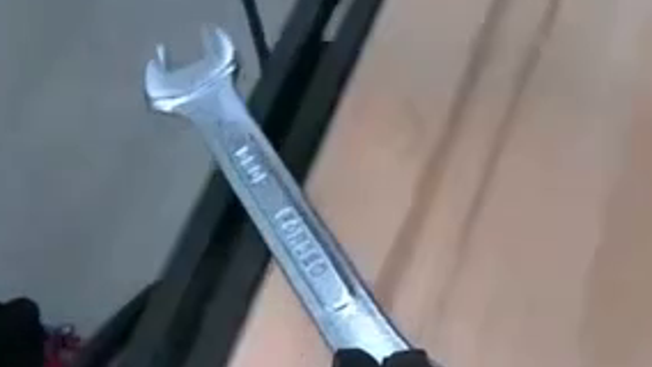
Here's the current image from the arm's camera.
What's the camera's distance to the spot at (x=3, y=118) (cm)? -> ~128.4 centimeters
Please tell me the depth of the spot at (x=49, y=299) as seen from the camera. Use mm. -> ~1057 millimeters
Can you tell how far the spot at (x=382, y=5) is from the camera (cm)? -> ~13.5 centimeters
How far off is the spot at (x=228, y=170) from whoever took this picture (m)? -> ~0.122 meters
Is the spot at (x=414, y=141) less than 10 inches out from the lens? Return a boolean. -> True
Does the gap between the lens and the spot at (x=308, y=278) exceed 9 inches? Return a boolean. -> False
